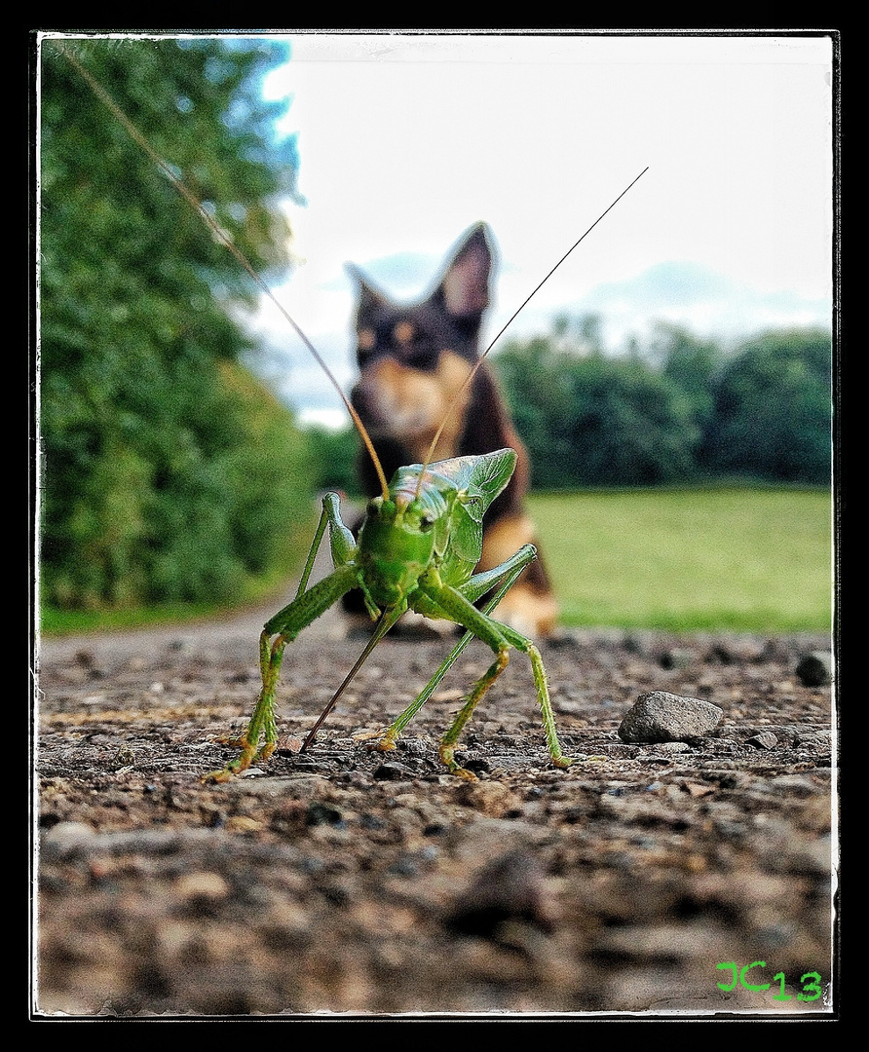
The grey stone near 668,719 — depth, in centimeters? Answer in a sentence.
The depth of the grey stone near 668,719 is 14.7 centimeters.
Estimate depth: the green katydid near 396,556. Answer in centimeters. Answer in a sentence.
The green katydid near 396,556 appears at a camera distance of 12.7 centimeters.
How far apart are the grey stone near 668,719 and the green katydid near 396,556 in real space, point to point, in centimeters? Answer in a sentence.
A straight line from the grey stone near 668,719 to the green katydid near 396,556 would be 3.9 centimeters long.
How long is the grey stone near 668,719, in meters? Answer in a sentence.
The physical length of the grey stone near 668,719 comes to roughly 0.011 meters.
